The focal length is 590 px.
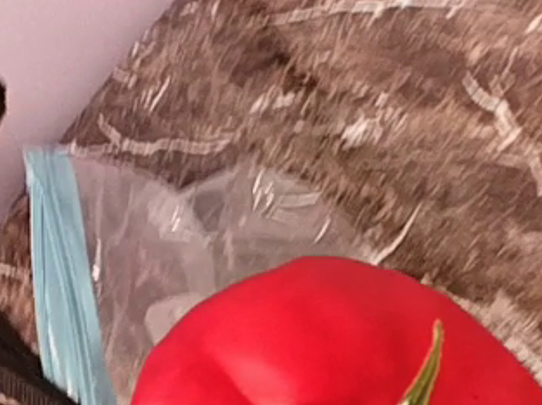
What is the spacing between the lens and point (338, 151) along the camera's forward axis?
0.454m

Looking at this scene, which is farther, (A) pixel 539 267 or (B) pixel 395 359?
(A) pixel 539 267

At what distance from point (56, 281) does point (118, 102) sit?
516 mm

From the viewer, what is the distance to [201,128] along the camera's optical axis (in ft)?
1.829

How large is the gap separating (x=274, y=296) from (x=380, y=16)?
0.487 m

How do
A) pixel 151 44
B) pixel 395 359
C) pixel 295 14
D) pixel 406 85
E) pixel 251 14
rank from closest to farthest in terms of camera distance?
pixel 395 359
pixel 406 85
pixel 295 14
pixel 251 14
pixel 151 44

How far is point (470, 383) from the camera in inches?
3.20

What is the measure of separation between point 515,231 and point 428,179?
0.076 m

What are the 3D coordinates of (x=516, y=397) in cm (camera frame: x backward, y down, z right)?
(-8.2, 3.0, 3.8)

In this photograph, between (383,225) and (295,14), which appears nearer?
(383,225)

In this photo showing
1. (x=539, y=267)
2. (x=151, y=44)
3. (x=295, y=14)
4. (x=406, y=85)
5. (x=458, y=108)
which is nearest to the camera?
(x=539, y=267)

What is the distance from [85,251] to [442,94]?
0.328 m

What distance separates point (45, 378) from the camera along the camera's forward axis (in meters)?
0.188

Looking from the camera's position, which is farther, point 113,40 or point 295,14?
point 113,40

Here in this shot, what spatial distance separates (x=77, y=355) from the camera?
186 mm

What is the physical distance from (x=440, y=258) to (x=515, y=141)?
10.1cm

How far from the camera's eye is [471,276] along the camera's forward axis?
34.1 centimetres

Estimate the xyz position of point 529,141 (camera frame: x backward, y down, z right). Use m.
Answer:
(-0.374, -0.044, 0.173)

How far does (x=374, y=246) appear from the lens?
38.8 centimetres

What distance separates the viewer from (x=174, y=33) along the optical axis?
0.702 metres

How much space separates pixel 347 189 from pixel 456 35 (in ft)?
0.550

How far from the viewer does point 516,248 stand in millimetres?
336

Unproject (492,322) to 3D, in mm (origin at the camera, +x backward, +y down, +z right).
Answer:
(-318, 68, 126)
